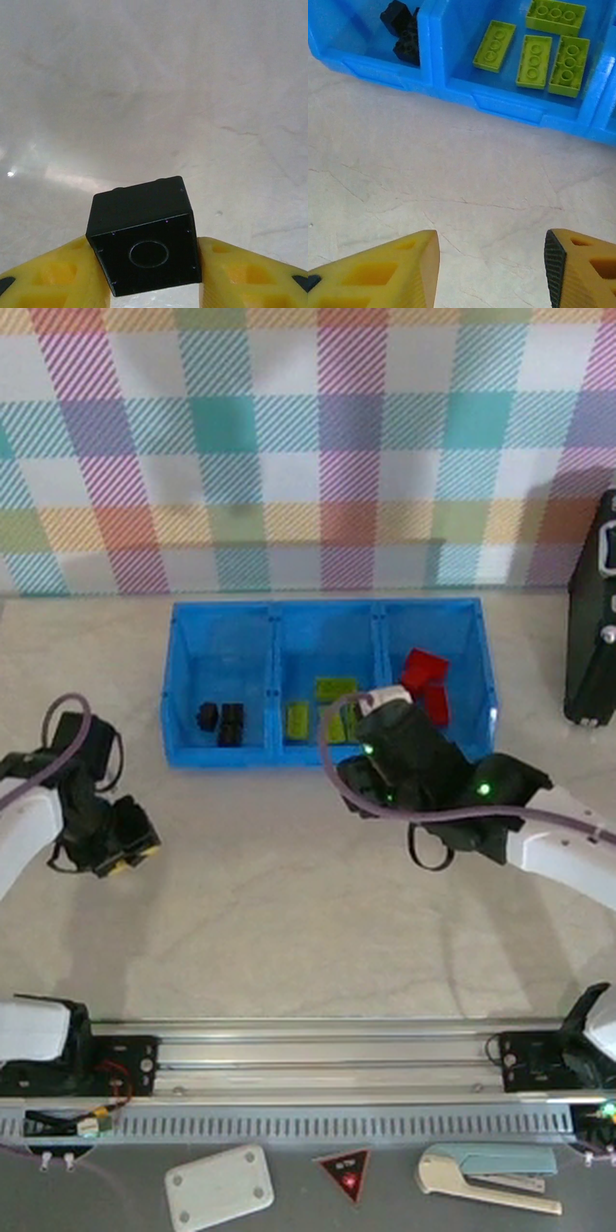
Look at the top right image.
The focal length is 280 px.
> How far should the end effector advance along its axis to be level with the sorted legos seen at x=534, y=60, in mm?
264 millimetres.
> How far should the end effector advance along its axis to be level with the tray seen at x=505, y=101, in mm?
187 millimetres.
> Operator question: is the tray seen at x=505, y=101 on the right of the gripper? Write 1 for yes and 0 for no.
1
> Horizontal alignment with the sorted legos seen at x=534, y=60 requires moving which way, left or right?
Right.
